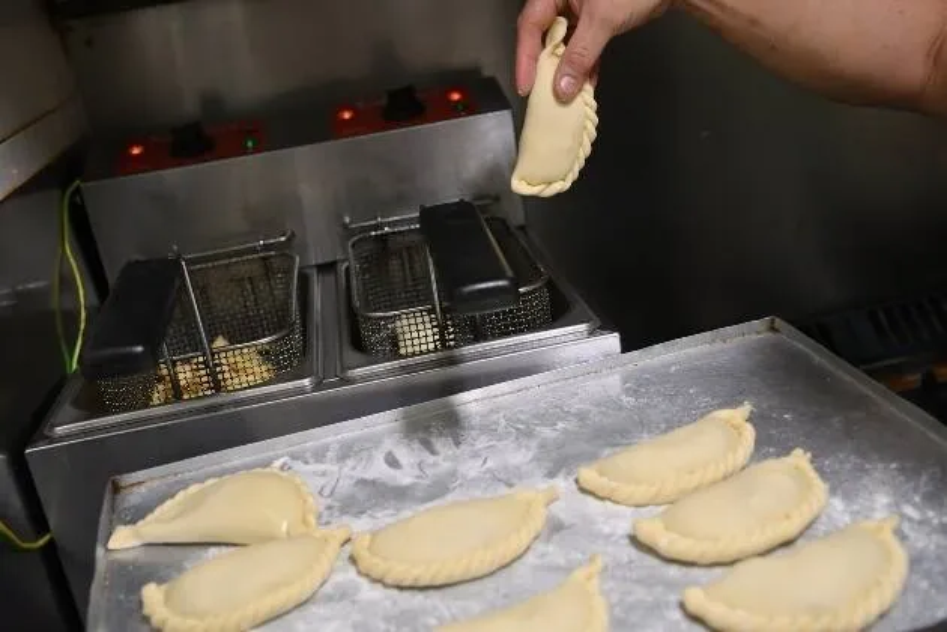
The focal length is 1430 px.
Work out how long the uncooked dough pastry near column 227, row 512 is.
(A) 14cm (B) 30cm (C) 3cm (D) 7cm
=> (A)
What depth would a depth sensor at the camera report for the wire mesh basket near column 221, row 331?
(A) 127cm (B) 42cm (C) 60cm (D) 88cm
=> (A)
